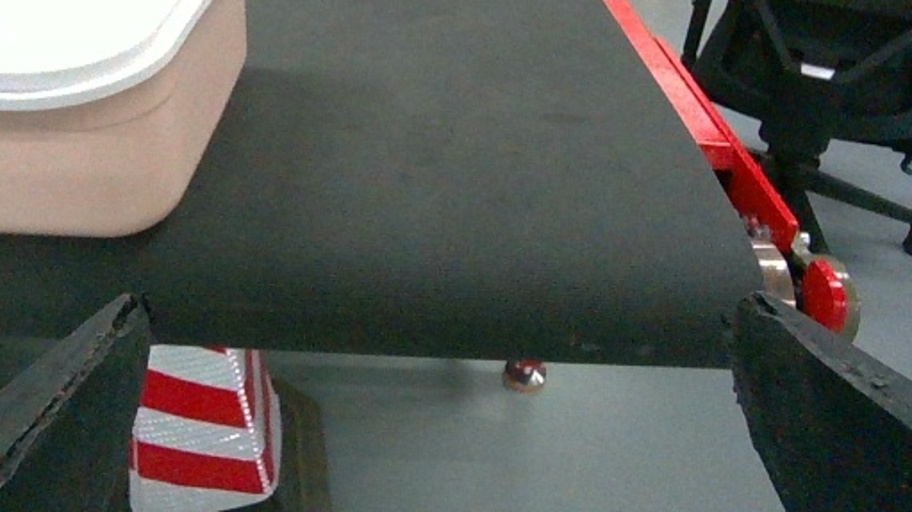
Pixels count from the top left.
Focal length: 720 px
Query: How far left or right of the fingertips is the box seen at (31,79)? Round it. Answer in a sentence.
Result: The left-right offset of the box seen at (31,79) with respect to the end effector is 18 cm left.
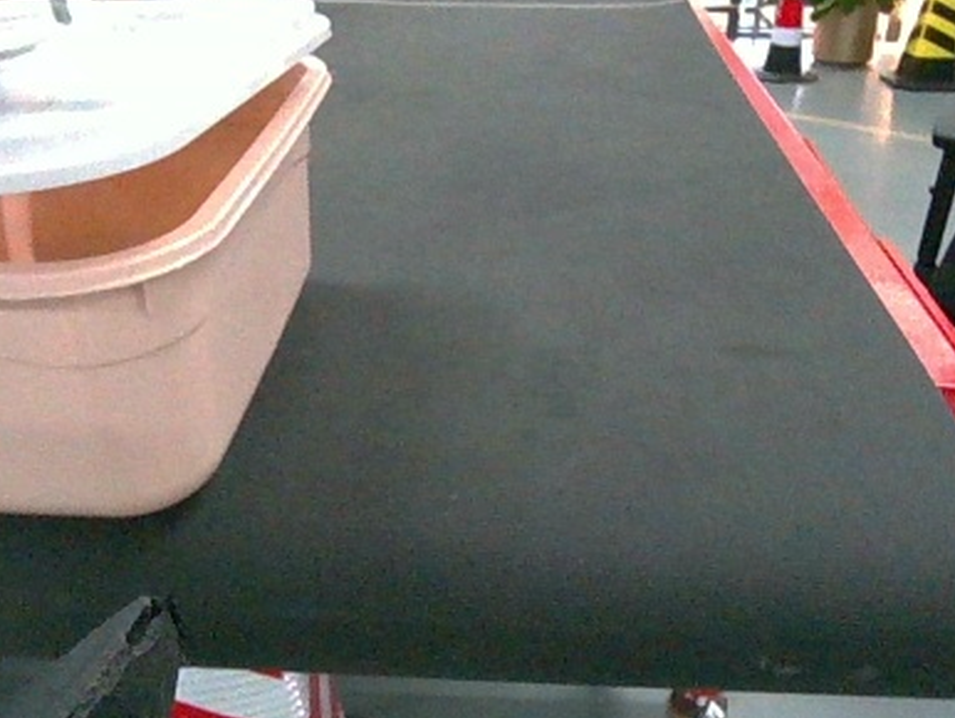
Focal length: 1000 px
Query: How far left or right of the fingertips is the white lid seen at (53,105)? Round it. Answer in a sentence.
Result: The left-right offset of the white lid seen at (53,105) with respect to the end effector is 18 cm left.
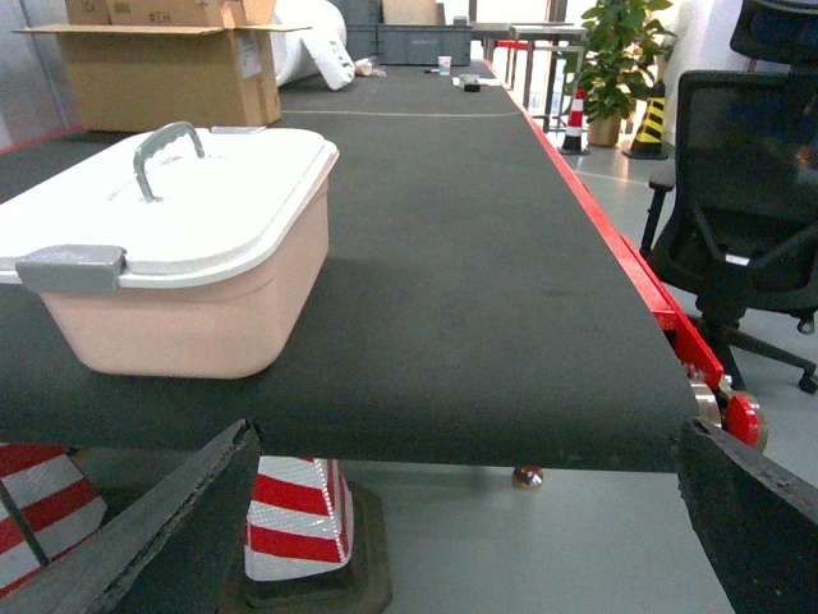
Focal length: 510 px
Query: How far left or right of the fingertips is the box seen at (177,255)? Round it. Answer in a sentence.
Result: The left-right offset of the box seen at (177,255) with respect to the end effector is 18 cm left.
